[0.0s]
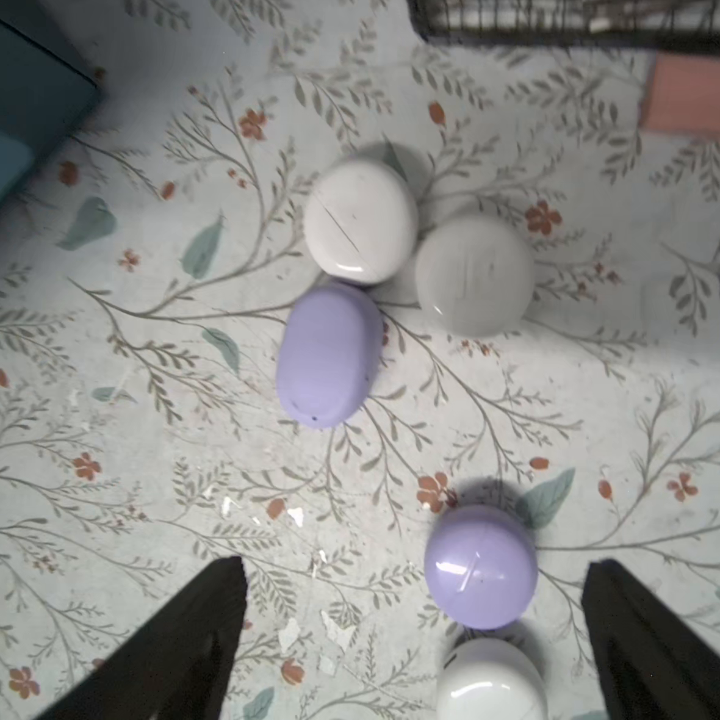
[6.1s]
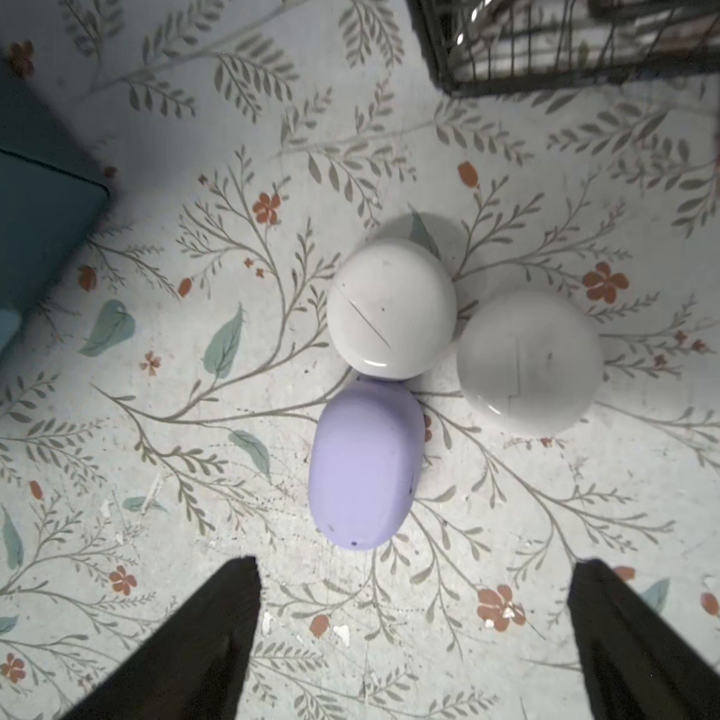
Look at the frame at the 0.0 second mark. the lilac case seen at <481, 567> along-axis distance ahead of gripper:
2.1 inches
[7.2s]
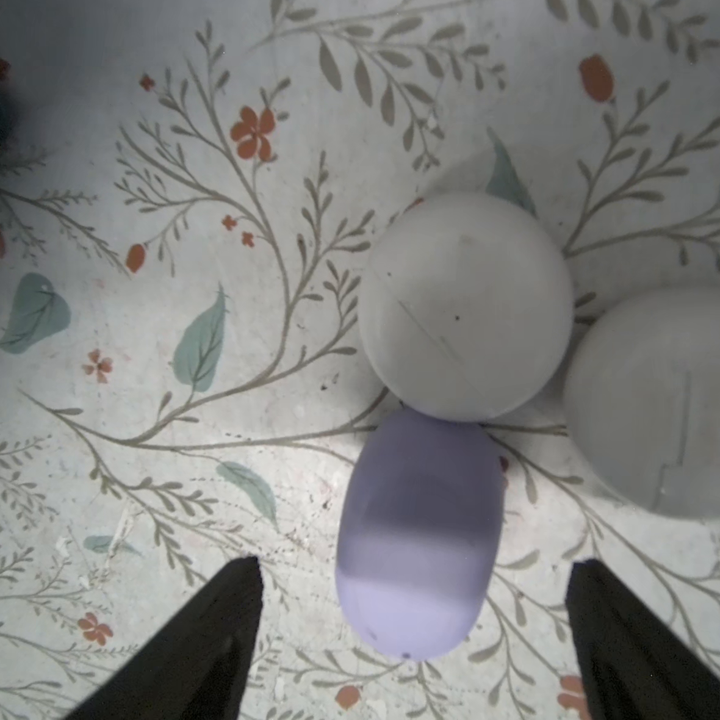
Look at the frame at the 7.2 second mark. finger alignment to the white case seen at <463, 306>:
0.3 inches right and 2.2 inches up
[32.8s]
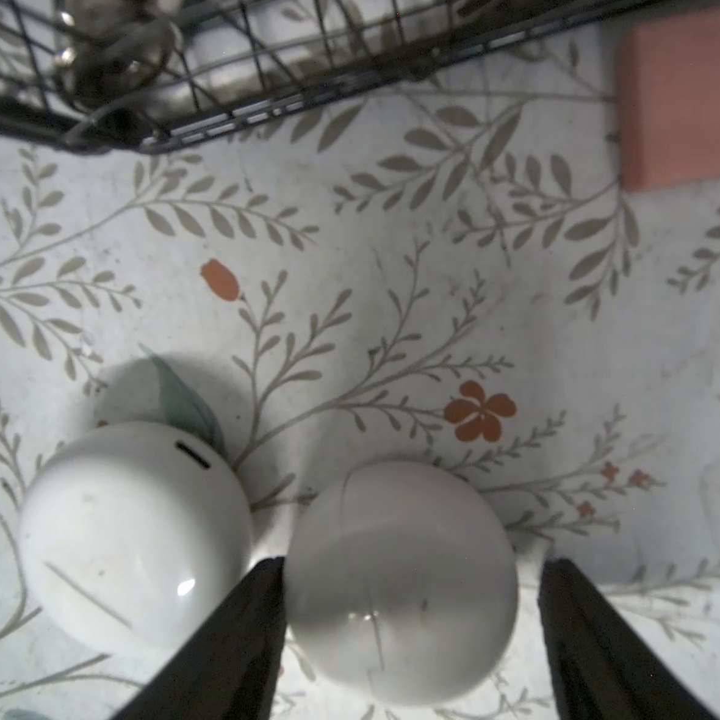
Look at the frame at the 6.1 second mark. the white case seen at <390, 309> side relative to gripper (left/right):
left
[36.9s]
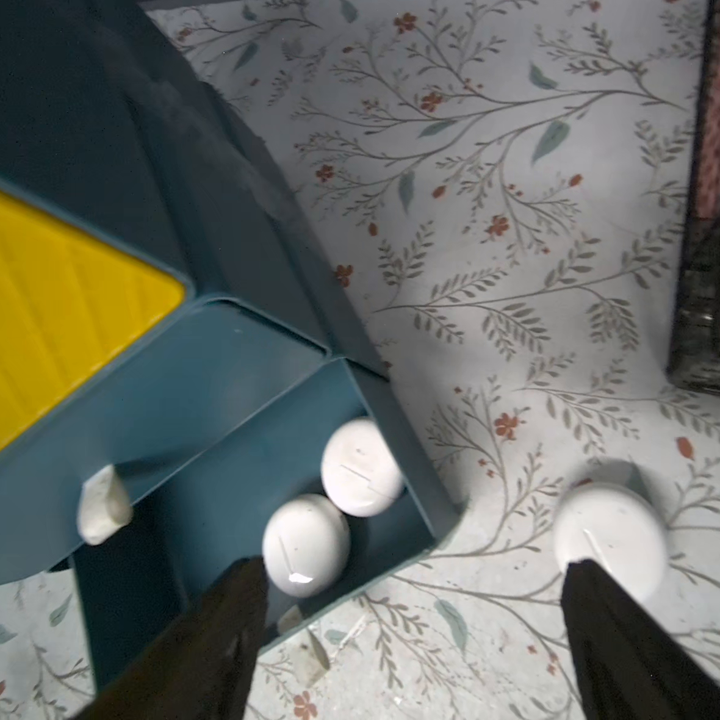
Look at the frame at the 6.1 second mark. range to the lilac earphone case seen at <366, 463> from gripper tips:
2.1 inches
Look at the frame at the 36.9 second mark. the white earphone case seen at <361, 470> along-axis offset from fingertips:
4.1 inches
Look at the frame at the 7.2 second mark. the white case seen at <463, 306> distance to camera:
3.4 inches
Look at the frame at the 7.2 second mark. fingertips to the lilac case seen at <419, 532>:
0.4 inches
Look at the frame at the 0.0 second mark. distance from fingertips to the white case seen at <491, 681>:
4.8 inches
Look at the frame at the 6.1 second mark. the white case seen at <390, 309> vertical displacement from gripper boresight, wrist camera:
1.3 inches up
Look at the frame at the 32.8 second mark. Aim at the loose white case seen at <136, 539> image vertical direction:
up
